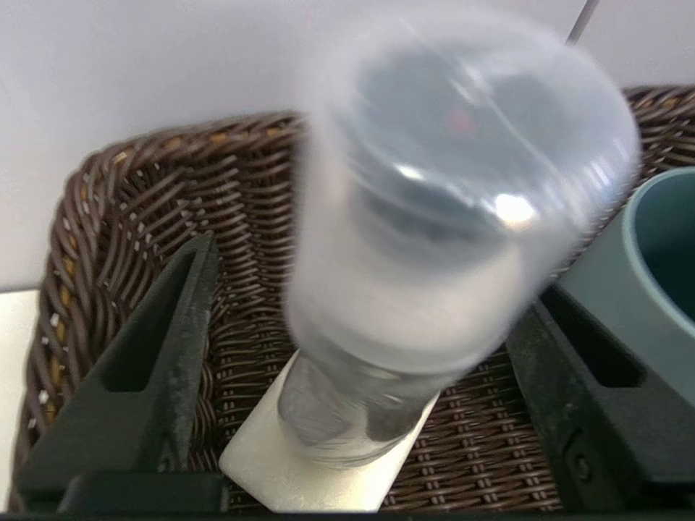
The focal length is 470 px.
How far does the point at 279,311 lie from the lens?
0.247m

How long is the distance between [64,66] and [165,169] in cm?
5.0

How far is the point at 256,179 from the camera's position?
0.610 ft

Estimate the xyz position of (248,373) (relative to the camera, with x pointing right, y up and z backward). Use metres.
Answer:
(-0.049, -0.056, -0.227)

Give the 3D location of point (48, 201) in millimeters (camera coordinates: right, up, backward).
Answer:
(-140, 28, -207)

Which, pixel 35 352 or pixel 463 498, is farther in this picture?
pixel 463 498

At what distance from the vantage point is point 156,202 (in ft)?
0.573

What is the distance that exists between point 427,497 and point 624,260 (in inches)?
5.03

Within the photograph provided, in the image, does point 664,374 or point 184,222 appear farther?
point 184,222

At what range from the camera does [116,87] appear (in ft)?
0.562

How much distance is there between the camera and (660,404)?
0.261 ft

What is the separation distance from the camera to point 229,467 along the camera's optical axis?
0.171 m

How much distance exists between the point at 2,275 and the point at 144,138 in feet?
0.487

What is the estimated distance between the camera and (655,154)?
0.745 feet

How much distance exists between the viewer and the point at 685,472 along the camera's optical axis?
0.069 metres

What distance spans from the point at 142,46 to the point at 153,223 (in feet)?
0.211

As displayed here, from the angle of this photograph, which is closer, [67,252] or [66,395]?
[66,395]
